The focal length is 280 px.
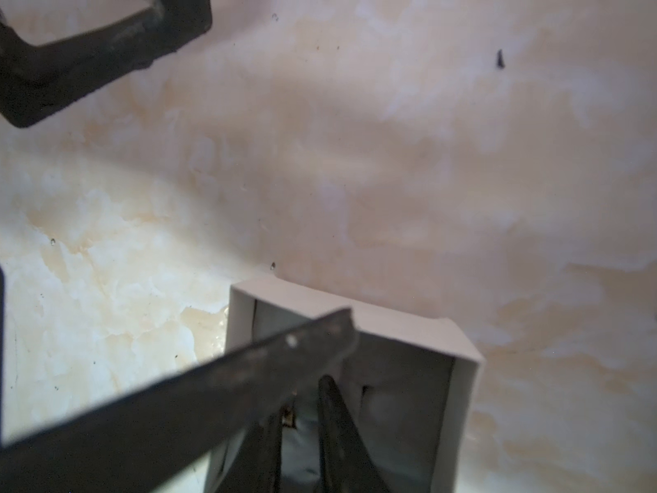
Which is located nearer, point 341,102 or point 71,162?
point 341,102

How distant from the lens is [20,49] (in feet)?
0.24

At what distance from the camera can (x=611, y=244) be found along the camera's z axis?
0.316 feet

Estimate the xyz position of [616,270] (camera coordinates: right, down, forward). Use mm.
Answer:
(89, 7, 96)

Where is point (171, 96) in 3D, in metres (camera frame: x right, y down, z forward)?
(-0.078, -0.069, 0.126)

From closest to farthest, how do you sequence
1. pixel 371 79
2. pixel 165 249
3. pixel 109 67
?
pixel 109 67 → pixel 371 79 → pixel 165 249

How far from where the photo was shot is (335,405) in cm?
8.0

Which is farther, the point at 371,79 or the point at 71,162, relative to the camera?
the point at 71,162

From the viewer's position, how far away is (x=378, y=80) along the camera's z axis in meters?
0.11

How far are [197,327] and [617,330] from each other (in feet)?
0.51

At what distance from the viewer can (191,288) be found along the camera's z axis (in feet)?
0.42

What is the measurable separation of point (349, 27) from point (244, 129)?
0.187 ft

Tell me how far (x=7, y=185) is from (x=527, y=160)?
27.6 cm

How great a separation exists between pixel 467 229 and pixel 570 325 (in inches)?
1.62

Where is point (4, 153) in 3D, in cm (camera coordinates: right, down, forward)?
(-20.7, -5.5, 15.2)

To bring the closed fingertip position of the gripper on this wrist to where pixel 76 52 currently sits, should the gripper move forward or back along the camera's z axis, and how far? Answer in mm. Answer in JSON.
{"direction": "back", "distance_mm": 18}

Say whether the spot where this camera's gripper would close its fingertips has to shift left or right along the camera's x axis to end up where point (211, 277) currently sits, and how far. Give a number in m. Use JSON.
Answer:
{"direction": "left", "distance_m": 0.045}

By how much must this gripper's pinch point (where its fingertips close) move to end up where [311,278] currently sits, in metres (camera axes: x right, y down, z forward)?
(0.002, -0.035, 0.019)

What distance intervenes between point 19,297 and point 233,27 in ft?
0.65

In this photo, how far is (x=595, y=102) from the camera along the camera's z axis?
96 millimetres

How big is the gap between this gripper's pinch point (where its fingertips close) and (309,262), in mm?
46

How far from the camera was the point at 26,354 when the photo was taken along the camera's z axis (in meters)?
0.15

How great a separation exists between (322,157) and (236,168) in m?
0.04

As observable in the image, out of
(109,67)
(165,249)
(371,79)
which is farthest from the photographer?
(165,249)

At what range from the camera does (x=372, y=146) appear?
109mm

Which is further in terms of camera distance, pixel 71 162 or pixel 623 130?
pixel 71 162

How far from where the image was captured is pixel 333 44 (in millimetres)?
111
